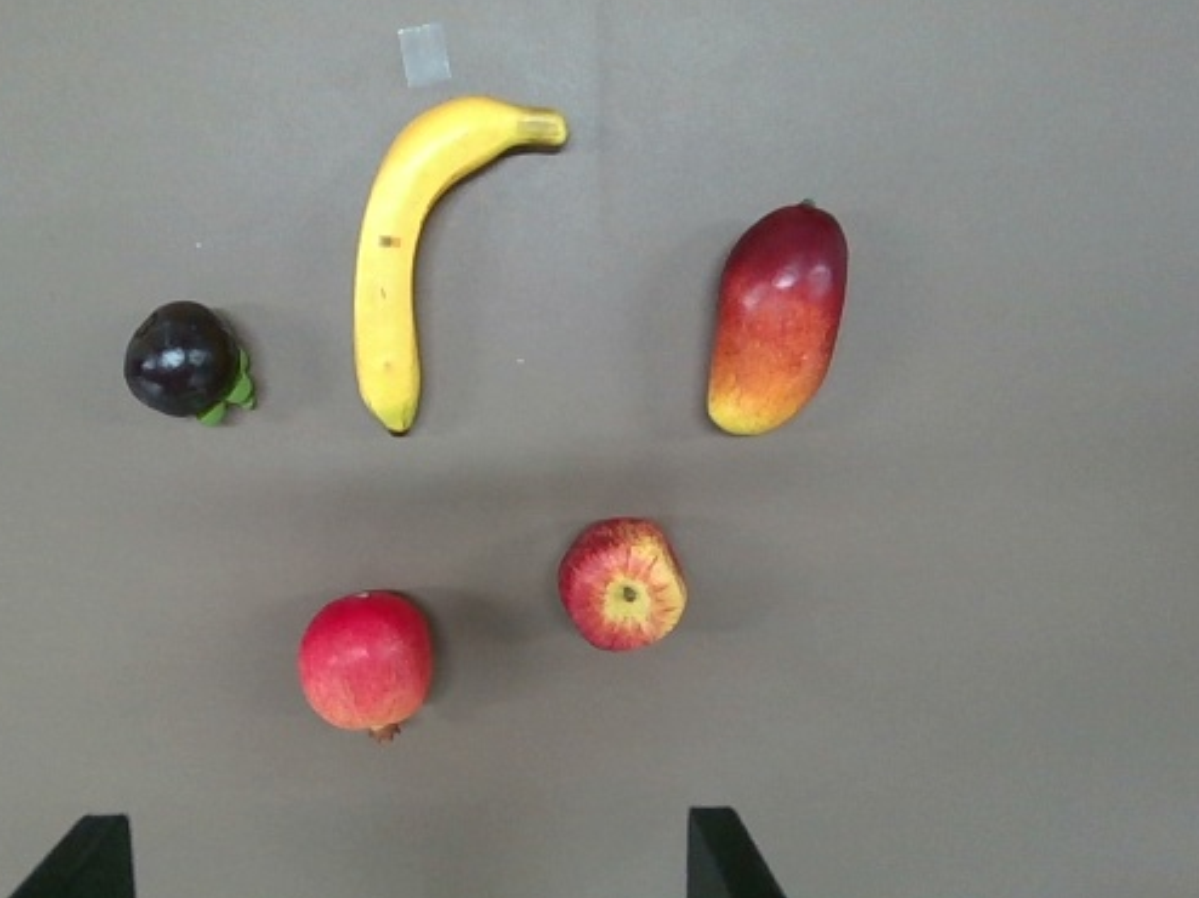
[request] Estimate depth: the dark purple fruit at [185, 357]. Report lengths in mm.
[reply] 493 mm
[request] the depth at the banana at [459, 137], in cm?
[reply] 47.9 cm
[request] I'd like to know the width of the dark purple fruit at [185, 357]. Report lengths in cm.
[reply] 5.6 cm
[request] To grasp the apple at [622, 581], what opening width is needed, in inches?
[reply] 2.5 in
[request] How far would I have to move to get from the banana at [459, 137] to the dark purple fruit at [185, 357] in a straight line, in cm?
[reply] 18.2 cm
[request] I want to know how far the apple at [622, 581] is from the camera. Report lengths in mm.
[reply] 498 mm
